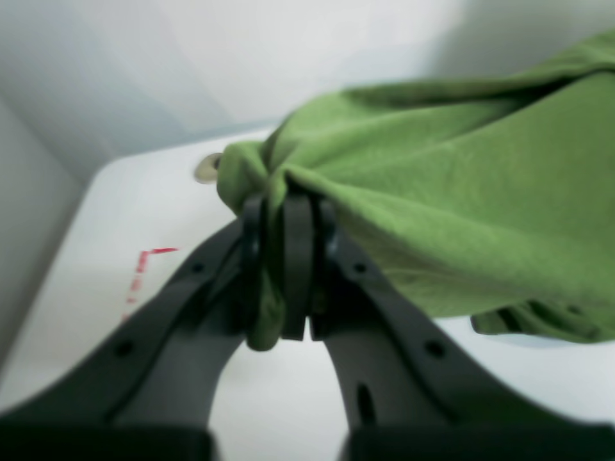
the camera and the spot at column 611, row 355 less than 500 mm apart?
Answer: Yep.
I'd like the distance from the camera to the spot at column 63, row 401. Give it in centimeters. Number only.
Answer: 5.0
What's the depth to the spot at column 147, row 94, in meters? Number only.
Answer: 0.560
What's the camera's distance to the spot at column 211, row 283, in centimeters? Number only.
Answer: 8.1
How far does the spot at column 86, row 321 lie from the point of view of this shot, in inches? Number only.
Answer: 16.0
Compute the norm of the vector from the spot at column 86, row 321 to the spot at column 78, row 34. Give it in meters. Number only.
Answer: 0.411
